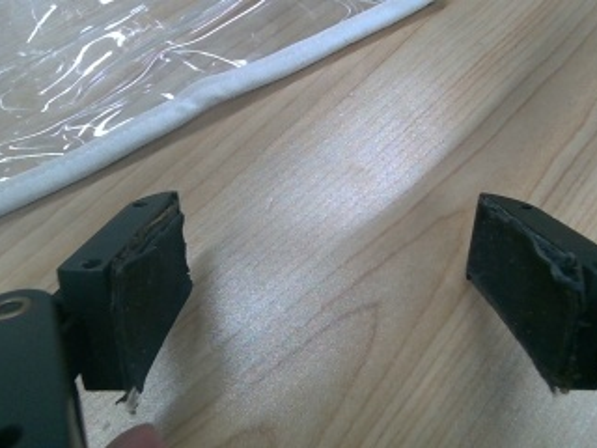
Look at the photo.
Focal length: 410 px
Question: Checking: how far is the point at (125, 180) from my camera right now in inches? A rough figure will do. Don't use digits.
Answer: Five inches

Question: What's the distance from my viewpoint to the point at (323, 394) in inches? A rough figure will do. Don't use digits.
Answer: Four inches

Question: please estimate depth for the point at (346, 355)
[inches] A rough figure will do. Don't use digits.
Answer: Four inches

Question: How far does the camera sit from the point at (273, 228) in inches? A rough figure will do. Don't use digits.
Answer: Five inches

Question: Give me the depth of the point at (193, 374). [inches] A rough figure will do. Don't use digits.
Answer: Four inches

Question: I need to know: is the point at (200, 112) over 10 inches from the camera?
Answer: No

